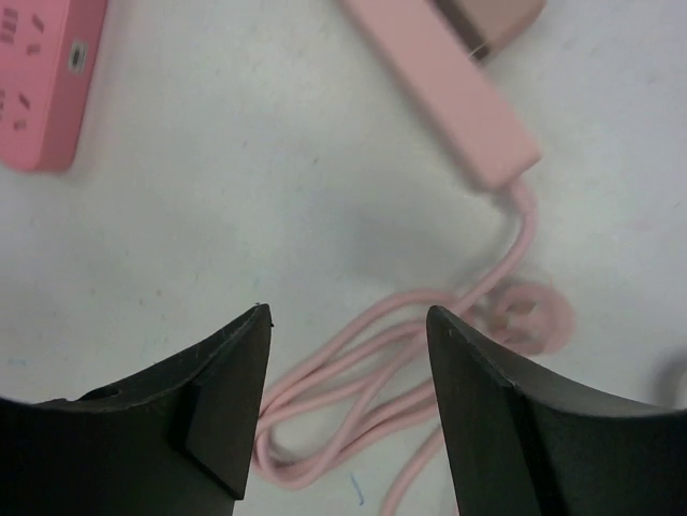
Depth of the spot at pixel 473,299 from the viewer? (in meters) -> 0.232 m
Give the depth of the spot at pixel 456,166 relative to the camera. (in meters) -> 0.229 m
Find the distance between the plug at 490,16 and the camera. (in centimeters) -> 19.0 cm
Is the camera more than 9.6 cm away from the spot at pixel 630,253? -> Yes
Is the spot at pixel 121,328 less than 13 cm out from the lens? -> No
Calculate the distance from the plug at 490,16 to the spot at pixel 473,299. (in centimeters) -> 13.8 cm
